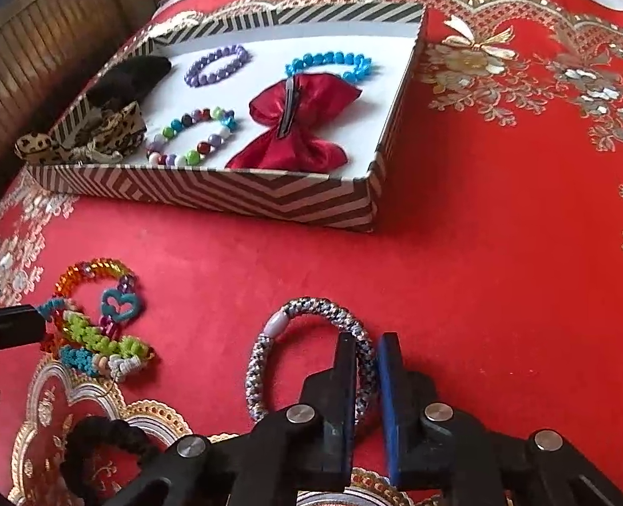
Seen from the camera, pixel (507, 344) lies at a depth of 0.123 m.
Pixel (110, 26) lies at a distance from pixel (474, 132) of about 0.742 m.
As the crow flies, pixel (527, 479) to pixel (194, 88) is 0.354 m.
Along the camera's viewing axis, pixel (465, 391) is 0.118 m out.
